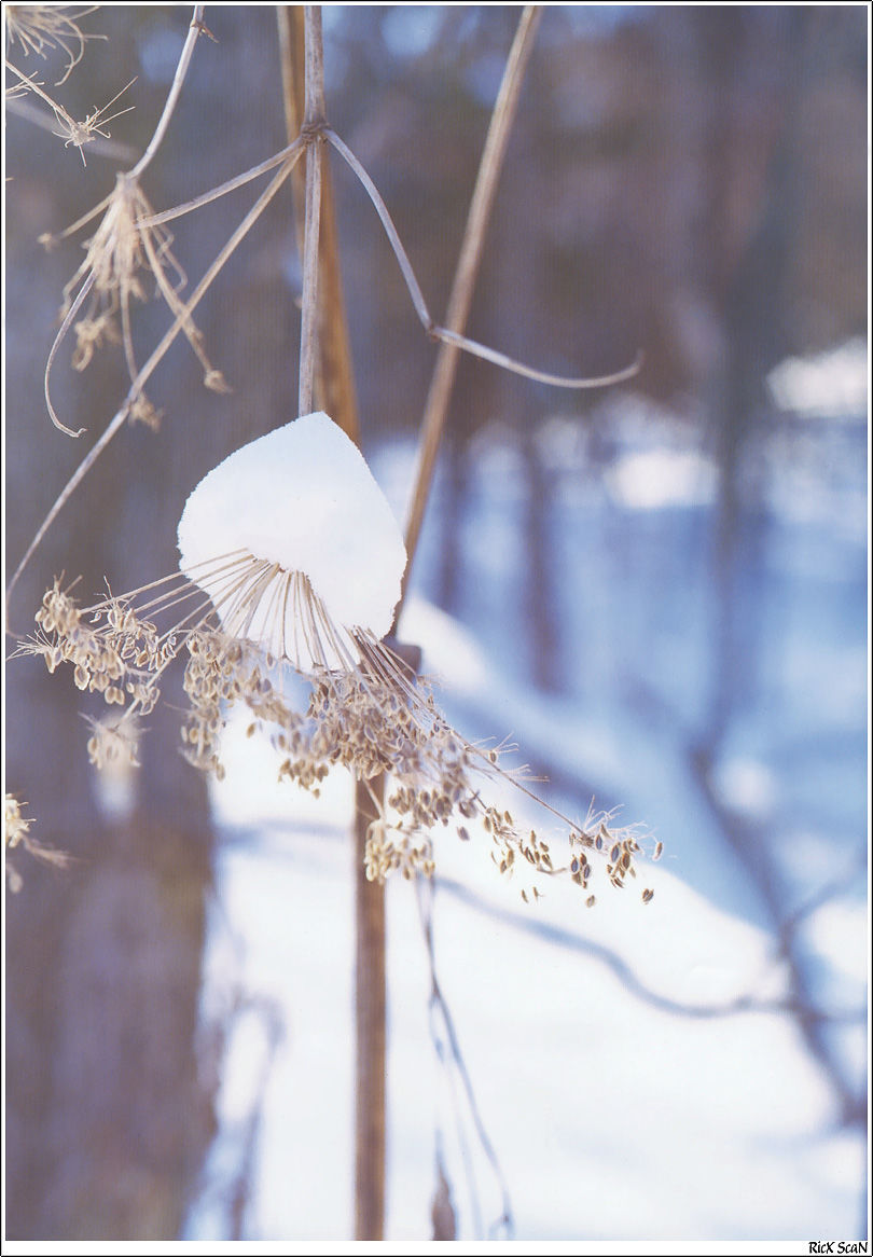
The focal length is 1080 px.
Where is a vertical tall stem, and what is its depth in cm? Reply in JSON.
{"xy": [470, 272], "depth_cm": 29.6}
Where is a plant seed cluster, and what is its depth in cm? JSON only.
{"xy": [317, 734], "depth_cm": 21.2}
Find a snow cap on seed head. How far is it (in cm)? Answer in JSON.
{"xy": [299, 529], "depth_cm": 20.6}
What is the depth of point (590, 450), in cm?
35.2
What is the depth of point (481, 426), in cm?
34.7
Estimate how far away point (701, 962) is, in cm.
34.1
